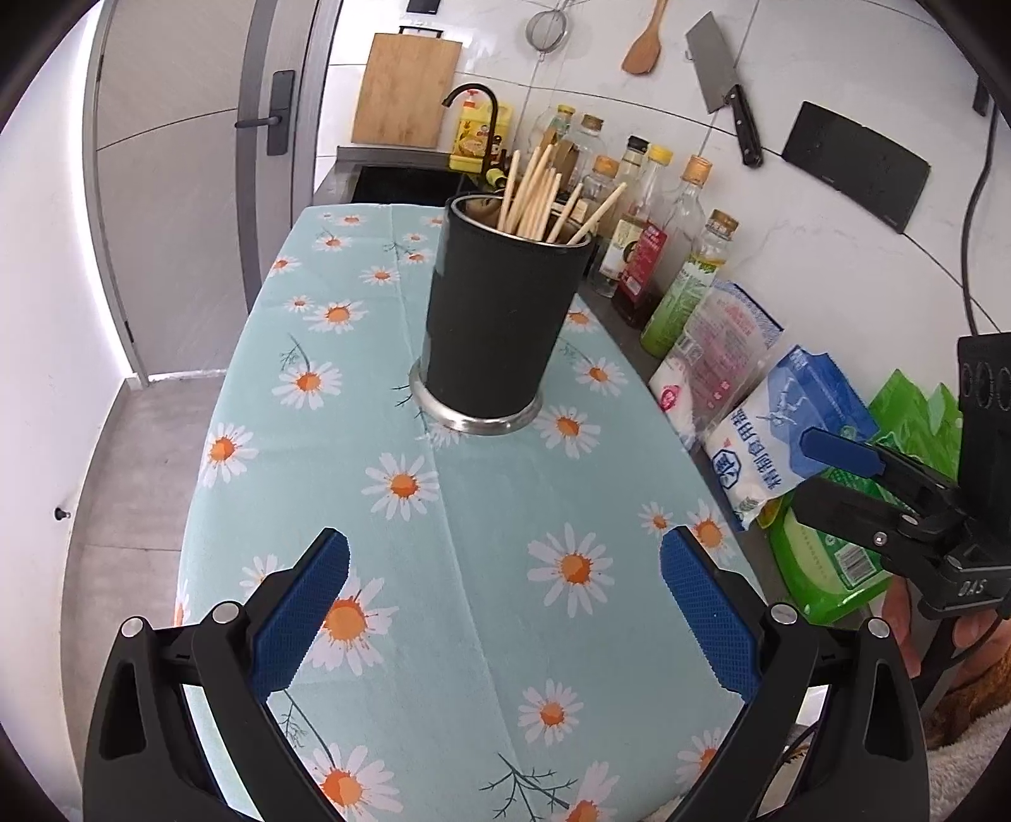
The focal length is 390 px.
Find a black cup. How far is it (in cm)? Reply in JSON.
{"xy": [503, 292], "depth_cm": 23.6}
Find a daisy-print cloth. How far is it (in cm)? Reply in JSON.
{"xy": [503, 652], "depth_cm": 20.7}
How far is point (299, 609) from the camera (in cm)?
7.7
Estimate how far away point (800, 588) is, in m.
0.27
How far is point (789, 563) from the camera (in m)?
0.28
